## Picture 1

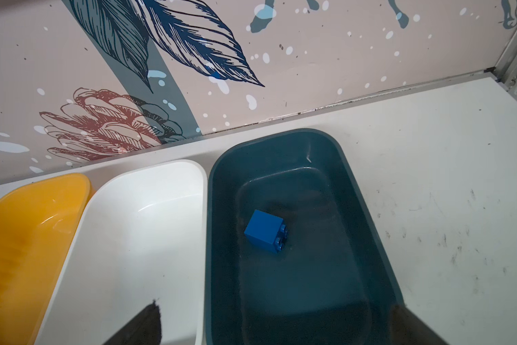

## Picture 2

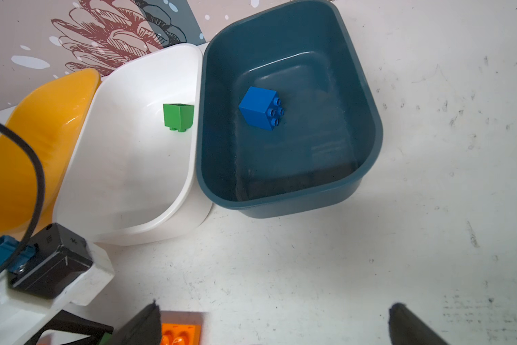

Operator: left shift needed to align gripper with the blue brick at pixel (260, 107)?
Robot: Yes.
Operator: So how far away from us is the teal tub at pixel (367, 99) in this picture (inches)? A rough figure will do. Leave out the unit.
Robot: 8
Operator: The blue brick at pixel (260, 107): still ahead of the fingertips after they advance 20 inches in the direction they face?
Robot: No.
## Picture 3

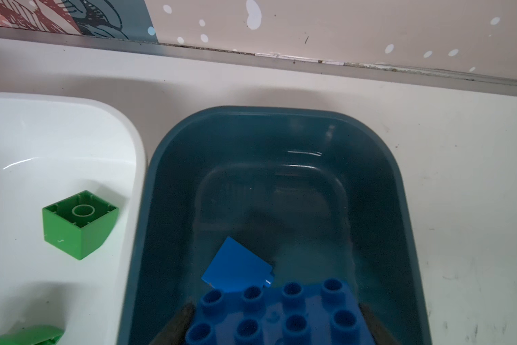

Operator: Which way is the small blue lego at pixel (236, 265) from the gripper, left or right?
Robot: left
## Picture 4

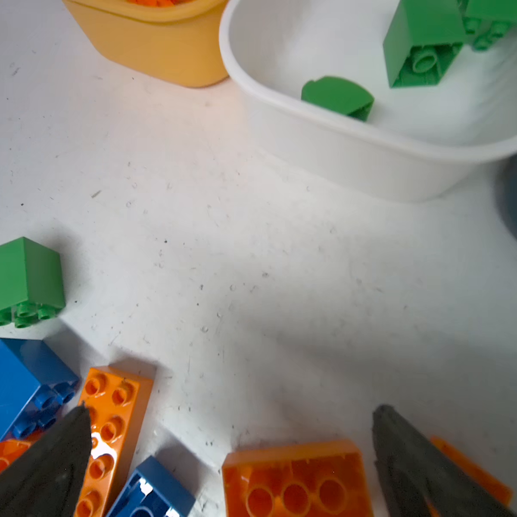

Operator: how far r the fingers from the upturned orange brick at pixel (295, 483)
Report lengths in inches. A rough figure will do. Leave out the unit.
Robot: 3
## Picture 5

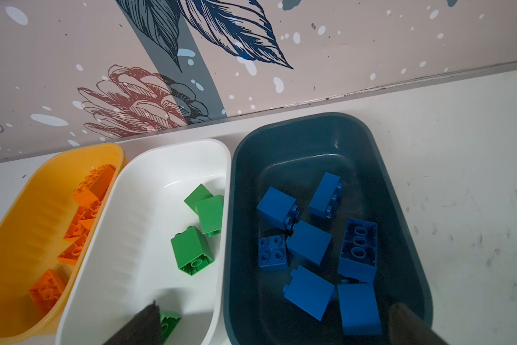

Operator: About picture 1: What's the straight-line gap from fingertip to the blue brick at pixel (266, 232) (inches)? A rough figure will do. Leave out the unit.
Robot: 7
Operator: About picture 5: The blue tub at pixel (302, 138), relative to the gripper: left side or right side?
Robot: right
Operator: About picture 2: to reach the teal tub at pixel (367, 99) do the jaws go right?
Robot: Yes.
